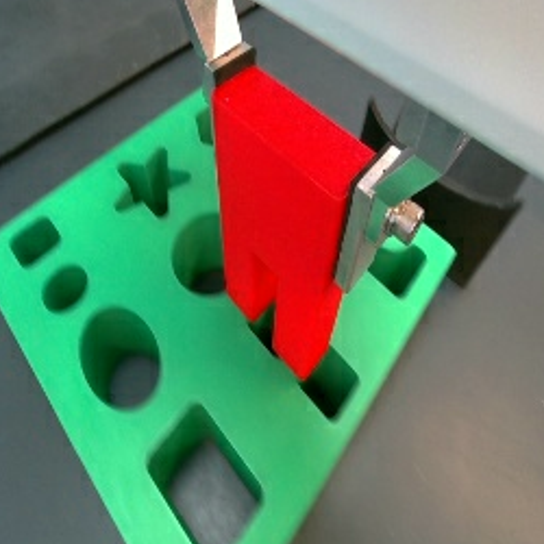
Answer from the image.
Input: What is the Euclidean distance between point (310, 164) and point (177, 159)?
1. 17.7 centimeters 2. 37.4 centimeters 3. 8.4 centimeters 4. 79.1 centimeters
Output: 1. 17.7 centimeters
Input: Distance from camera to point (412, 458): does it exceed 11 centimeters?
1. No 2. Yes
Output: 2. Yes
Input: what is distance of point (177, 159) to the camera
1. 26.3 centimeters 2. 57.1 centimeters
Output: 1. 26.3 centimeters
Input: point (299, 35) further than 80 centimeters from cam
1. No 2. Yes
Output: 1. No
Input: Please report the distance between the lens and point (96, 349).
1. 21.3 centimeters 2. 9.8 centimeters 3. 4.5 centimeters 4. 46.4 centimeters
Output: 1. 21.3 centimeters
